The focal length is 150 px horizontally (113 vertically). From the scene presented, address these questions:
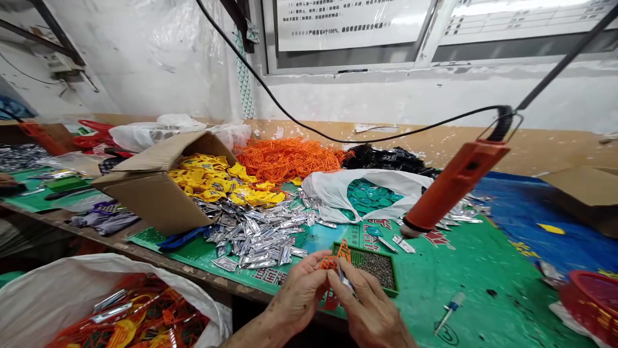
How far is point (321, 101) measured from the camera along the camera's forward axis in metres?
0.82

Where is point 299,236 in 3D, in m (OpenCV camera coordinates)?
(-0.008, 0.223, 0.428)

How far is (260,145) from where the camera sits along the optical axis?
0.83 m

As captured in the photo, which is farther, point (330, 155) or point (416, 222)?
point (330, 155)

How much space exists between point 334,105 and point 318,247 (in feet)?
2.81

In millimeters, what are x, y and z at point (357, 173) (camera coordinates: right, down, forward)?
(204, -14, 560)

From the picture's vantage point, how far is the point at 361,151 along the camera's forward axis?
0.80 meters

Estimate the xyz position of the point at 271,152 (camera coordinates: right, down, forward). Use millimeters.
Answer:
(-155, -163, 778)

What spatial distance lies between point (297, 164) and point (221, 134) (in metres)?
0.36

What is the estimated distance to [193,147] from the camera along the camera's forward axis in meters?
0.58

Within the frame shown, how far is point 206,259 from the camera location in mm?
365

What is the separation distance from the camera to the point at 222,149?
597mm

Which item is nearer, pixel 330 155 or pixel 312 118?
pixel 330 155

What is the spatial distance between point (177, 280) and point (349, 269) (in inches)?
13.40

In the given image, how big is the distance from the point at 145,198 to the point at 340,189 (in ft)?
1.71

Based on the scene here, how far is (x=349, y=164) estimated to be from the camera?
746mm

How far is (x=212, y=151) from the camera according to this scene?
59.3 cm

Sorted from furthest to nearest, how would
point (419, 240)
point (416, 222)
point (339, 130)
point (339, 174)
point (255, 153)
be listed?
1. point (339, 130)
2. point (255, 153)
3. point (339, 174)
4. point (419, 240)
5. point (416, 222)

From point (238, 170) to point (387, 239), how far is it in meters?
0.59

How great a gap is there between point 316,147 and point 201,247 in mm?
653

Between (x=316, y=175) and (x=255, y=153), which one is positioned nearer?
(x=316, y=175)

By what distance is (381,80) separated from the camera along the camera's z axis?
68.3 centimetres

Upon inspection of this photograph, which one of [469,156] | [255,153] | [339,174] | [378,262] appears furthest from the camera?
[255,153]
